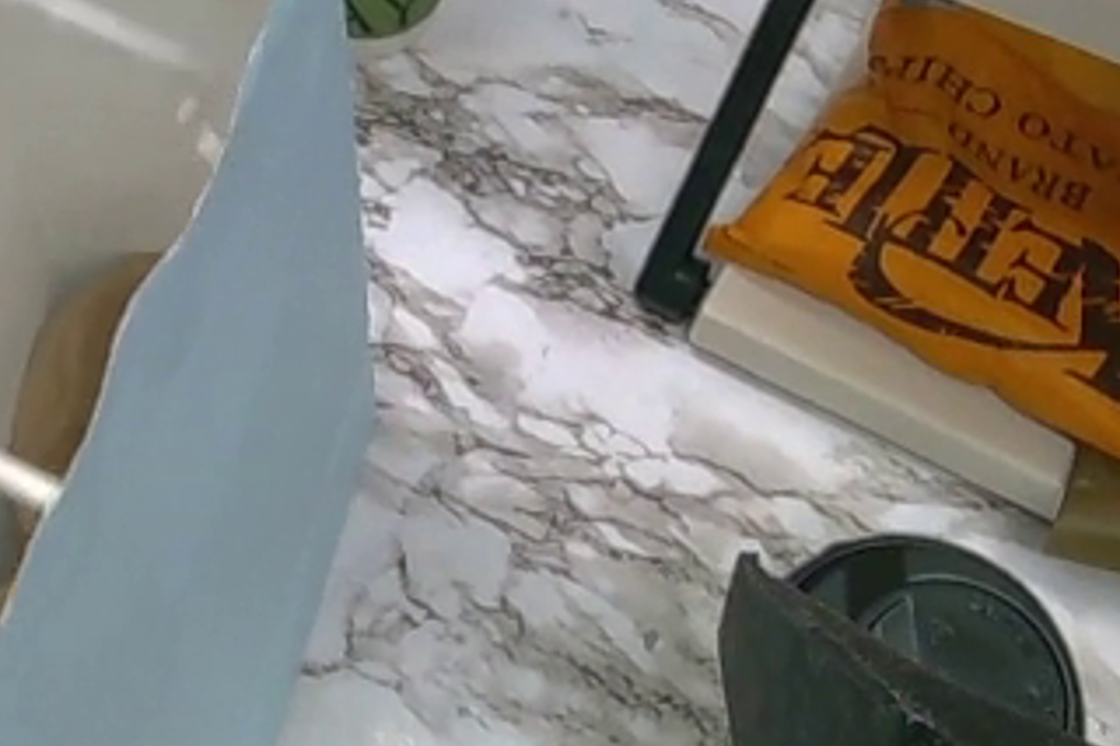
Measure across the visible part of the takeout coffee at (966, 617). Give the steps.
Actual size ≈ 6.9 cm
Endpoints: (833, 547), (1077, 677)
Size in the image = √((1077 − 833)² + (677 − 547)²) = 276 px
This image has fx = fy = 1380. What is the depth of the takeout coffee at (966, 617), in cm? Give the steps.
Distance from the camera = focal length × actual size ÷ size in the image = 1380 × 6.9 ÷ 276 = 34.5 cm
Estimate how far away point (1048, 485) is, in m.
0.473
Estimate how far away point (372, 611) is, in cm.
49.1
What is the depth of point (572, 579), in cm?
49.3
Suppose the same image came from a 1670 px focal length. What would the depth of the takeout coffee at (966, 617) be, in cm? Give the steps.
Distance from the camera = focal length × actual size ÷ size in the image = 1670 × 6.9 ÷ 276 = 41.8 cm
